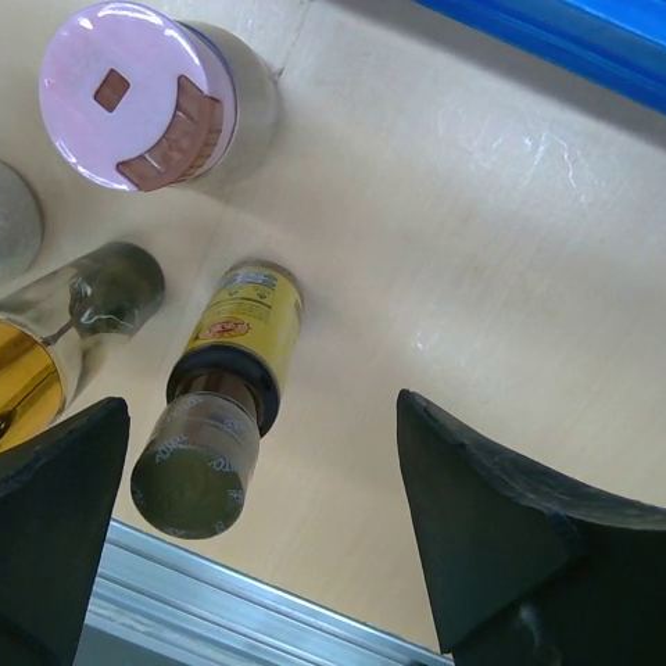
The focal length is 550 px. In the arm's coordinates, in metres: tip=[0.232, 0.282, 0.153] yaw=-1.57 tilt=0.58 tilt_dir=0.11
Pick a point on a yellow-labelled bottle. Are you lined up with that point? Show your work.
Yellow-labelled bottle: at (215, 416)
Where the gripper would land: (264, 393)
Error right in the picture ≈ -0.010 m
Error up in the picture ≈ 0.002 m
Picture right, in the arm's axes = (cos(yaw), sin(yaw)) = (cos(-1.57), sin(-1.57)) = (0.001, -1.000)
Picture up, in the arm's axes = (-sin(yaw), cos(yaw)) = (1.000, 0.001)
Move = error right × picture right + error up × picture up = -0.010 × (0.001, -1.000) + 0.002 × (1.000, 0.001) = (0.002, 0.010) m
Target = tip + move = (0.232, 0.282) + (0.002, 0.010) = (0.234, 0.292) m
Distance to move = √(0.002² + 0.010²) = 0.010 m
Lined up (within 0.02 m)? 0.010 < 0.02, so yes
